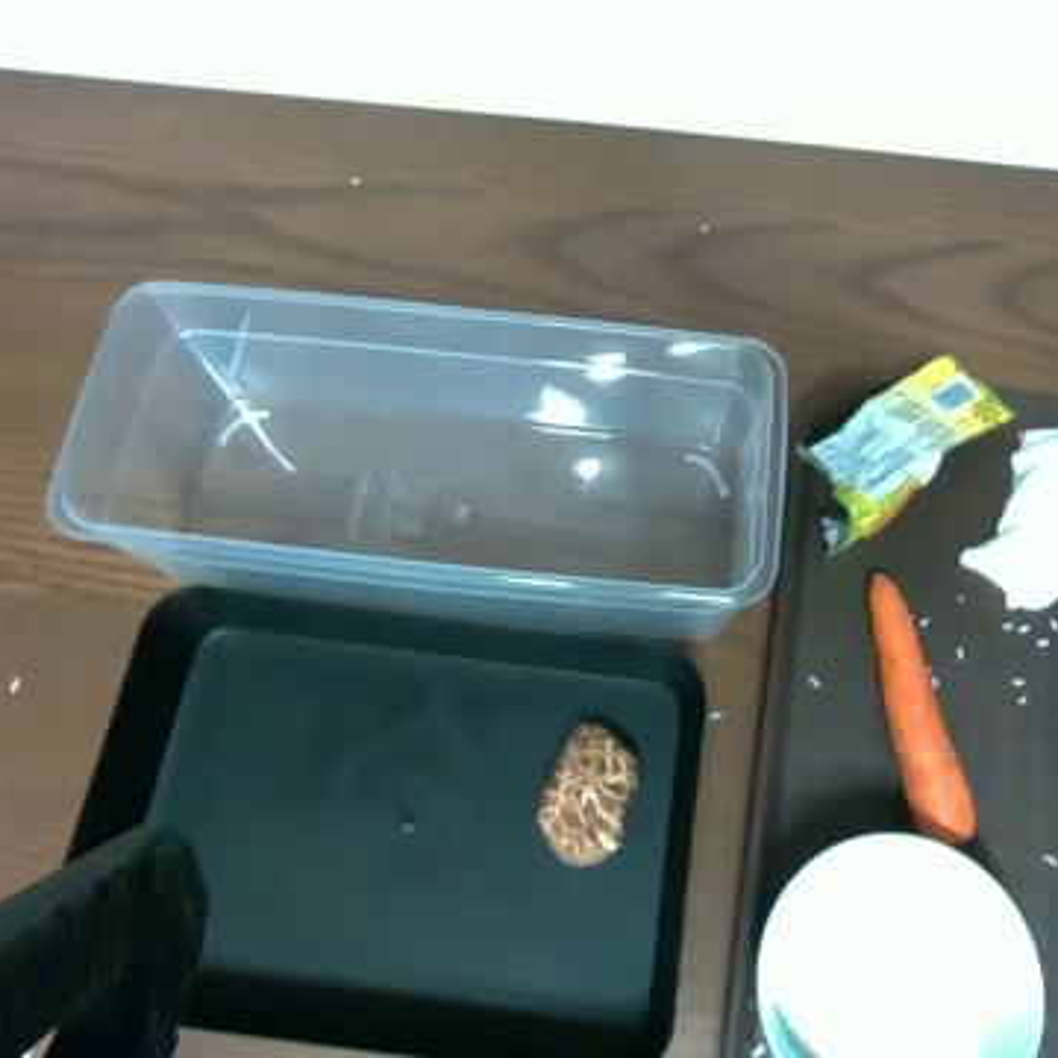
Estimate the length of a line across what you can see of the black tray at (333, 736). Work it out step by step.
True size ≈ 27.6 cm
Edges: (90, 794), (685, 869)
Size in the image = sqrt((685 - 90)^2 + (869 - 794)^2) = 600 px
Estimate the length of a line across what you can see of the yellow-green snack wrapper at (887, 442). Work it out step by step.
True size ≈ 5.3 cm
Edges: (859, 409), (922, 483)
Size in the image = sqrt((922 - 859)^2 + (483 - 409)^2) = 97 px
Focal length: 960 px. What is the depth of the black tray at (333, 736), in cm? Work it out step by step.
Distance = focal length * true size / size in the image = 960 * 27.6 / 600 = 44.2 cm
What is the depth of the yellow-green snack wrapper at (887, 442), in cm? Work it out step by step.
Distance = focal length * true size / size in the image = 960 * 5.3 / 97 = 52.5 cm
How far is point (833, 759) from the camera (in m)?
0.473
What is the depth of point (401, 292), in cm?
57.2
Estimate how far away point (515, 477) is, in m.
0.525
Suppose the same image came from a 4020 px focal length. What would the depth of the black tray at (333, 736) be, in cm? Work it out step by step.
Distance = focal length * true size / size in the image = 4020 * 27.6 / 600 = 184.9 cm
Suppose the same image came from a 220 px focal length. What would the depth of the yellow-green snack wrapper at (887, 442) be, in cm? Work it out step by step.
Distance = focal length * true size / size in the image = 220 * 5.3 / 97 = 12.0 cm
